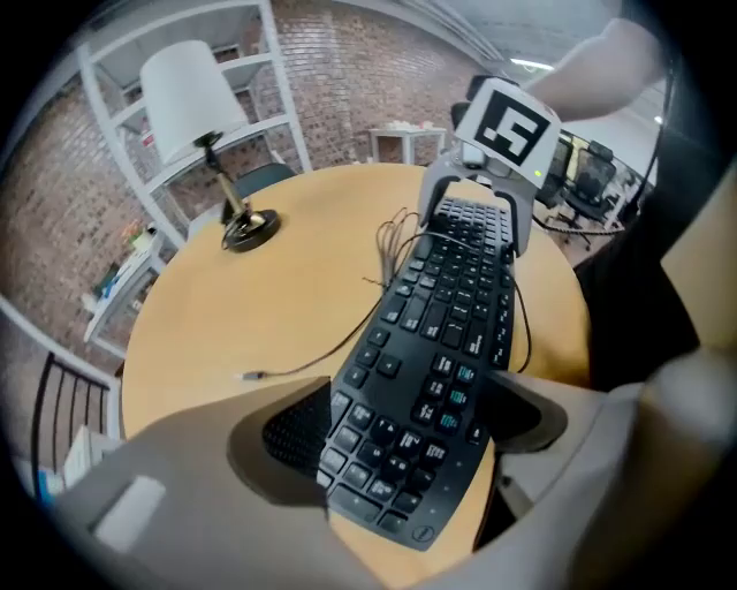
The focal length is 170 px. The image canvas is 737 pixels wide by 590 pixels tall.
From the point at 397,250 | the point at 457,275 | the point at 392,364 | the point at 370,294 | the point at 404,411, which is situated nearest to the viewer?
the point at 404,411

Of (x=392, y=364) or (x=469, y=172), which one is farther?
(x=469, y=172)

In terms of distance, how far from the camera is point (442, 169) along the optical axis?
0.607 ft

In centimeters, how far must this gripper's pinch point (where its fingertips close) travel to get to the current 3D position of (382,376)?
2.3

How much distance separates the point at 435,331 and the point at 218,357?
0.260 meters

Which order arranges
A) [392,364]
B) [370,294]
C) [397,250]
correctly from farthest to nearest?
[397,250], [370,294], [392,364]

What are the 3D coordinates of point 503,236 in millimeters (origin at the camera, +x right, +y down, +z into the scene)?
(195, -81, 216)

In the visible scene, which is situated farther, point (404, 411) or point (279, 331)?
point (279, 331)

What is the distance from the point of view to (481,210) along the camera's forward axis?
26.4cm

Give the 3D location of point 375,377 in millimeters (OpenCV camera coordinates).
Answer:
(3, 68, 128)

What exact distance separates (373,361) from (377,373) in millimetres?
11

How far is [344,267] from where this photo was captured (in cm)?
24.1

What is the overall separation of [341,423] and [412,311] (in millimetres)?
112

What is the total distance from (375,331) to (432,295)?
0.068m

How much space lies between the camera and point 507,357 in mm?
122

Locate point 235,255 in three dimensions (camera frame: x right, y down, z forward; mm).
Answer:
(-283, -75, 299)

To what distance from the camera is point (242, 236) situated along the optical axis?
0.287 m

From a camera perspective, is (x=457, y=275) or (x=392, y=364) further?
(x=457, y=275)

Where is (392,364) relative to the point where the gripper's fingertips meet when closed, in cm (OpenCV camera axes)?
(0.7, 0.5, 2.2)

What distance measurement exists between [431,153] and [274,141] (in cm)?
256.8

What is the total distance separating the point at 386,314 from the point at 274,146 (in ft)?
6.376

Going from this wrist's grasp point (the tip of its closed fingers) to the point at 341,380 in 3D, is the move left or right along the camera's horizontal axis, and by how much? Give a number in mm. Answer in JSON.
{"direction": "left", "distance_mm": 33}

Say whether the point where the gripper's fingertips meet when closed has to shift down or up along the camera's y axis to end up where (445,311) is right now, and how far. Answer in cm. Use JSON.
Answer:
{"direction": "up", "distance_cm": 3.4}

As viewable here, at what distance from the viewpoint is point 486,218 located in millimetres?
248

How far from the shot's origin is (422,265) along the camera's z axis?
0.638 feet

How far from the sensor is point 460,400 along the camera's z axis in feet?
0.358

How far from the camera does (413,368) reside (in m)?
0.129
